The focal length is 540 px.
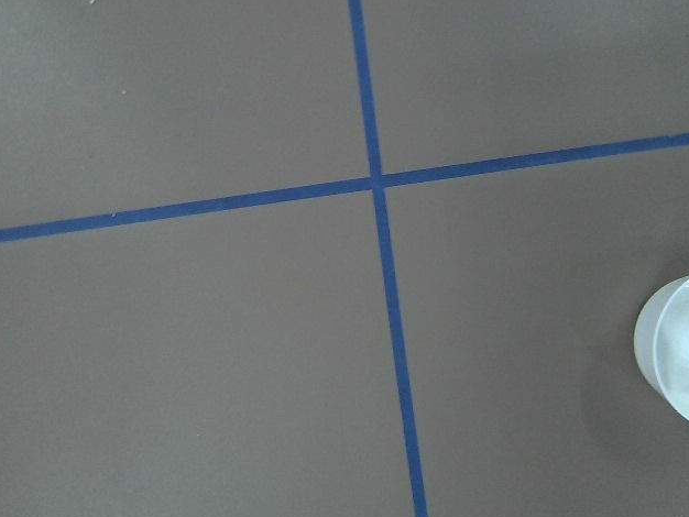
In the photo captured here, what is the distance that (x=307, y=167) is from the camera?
0.41 meters

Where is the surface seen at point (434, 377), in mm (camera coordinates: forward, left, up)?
(401, -67, -90)

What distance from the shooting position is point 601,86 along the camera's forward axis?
0.40 metres

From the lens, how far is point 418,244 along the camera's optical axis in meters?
0.40

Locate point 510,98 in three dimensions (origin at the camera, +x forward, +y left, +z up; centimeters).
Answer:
(40.1, -12.6, 12.2)

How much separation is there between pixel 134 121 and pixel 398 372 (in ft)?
0.89

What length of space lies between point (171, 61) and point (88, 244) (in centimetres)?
14.9

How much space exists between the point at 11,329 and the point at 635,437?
0.47 metres

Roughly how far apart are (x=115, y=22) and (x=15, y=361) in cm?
26.1

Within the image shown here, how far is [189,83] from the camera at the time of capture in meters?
0.41

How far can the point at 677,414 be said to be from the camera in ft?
1.28

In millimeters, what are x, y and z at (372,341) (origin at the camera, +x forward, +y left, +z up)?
(403, -21, -62)

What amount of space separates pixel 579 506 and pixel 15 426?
0.42 m

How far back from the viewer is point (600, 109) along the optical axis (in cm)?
39.7

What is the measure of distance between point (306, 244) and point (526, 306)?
172 mm

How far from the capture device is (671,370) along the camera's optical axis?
1.263ft

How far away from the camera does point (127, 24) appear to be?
415 mm

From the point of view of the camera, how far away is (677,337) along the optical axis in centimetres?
38.6
